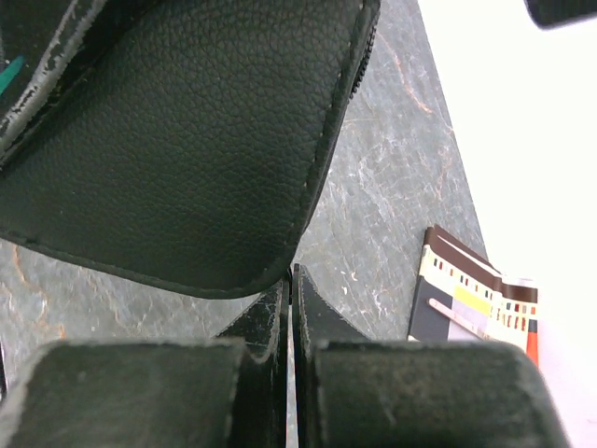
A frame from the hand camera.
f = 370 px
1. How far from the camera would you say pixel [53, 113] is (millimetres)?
About 93 millimetres.
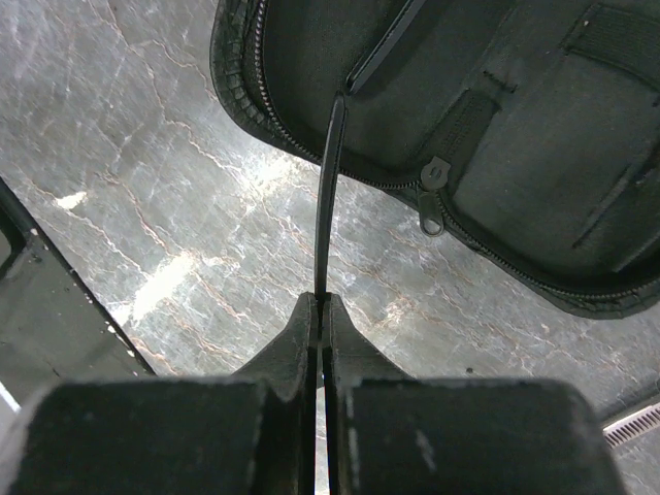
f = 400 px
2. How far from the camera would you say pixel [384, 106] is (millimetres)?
About 145 millimetres.
